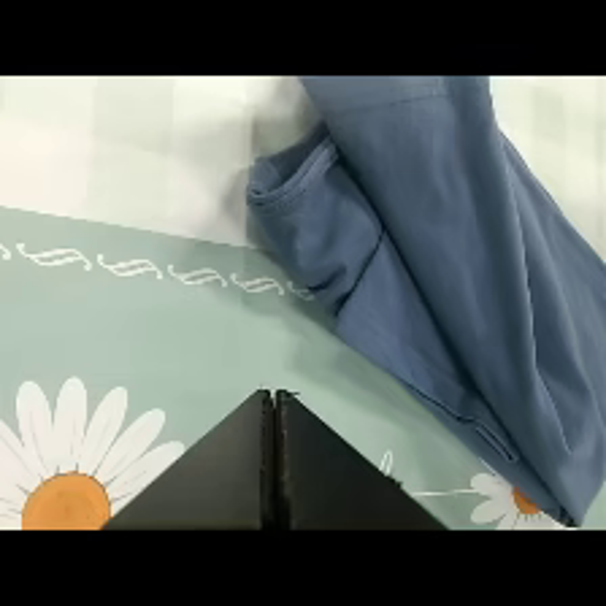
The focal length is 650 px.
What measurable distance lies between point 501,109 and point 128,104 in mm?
274

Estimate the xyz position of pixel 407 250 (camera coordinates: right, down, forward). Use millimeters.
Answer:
(70, -35, 363)

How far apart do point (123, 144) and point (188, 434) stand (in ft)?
0.47

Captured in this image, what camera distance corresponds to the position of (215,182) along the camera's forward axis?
1.098 ft

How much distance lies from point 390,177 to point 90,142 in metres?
0.15

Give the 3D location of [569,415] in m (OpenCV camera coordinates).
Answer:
(0.179, 0.064, 0.406)

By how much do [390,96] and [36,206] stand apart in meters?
0.18

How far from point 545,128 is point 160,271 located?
12.80 inches

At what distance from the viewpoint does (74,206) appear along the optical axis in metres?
0.30

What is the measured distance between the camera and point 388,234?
372mm

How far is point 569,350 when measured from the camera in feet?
1.31

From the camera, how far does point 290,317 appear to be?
1.163 feet

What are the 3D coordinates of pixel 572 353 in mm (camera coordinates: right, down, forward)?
(179, 24, 401)

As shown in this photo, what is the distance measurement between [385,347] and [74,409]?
178 mm

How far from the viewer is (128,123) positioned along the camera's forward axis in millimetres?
312

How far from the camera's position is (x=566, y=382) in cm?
40.6

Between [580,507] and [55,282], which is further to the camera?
[580,507]

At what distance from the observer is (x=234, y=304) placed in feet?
1.10

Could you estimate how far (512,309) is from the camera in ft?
1.20
